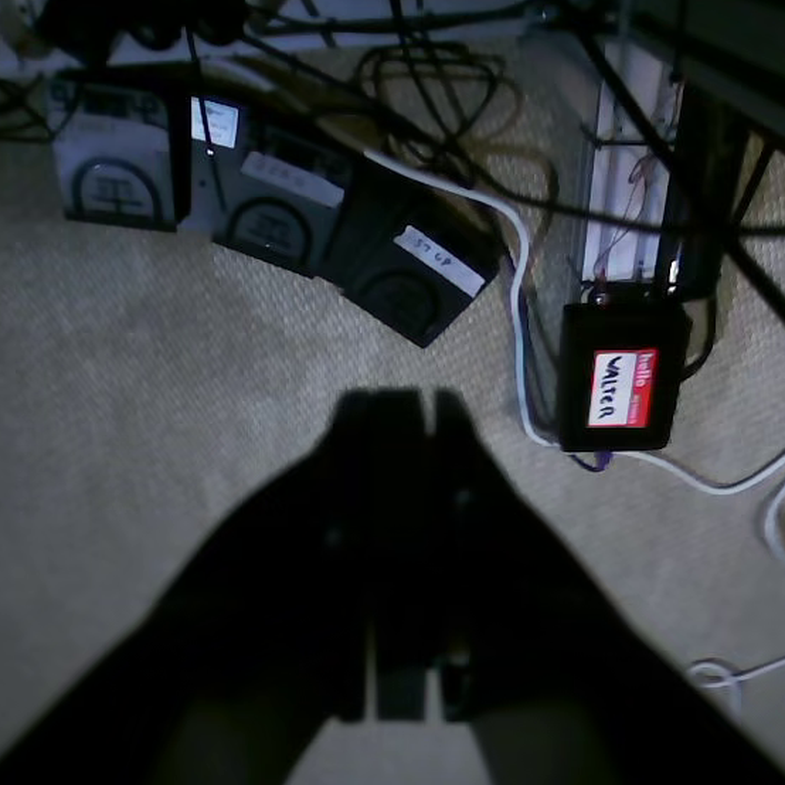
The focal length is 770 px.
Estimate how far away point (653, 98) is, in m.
0.427
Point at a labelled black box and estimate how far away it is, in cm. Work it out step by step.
Location: (622, 381)
Endpoints: (616, 449), (628, 288)
Size in pixels = sqrt((628 - 616)**2 + (449 - 288)**2) = 161 px
True size ~ 12.3 cm
Depth = focal length * true size / size in pixels = 770 * 12.3 / 161 = 58.8 cm
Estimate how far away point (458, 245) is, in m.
0.536
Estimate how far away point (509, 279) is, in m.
0.595
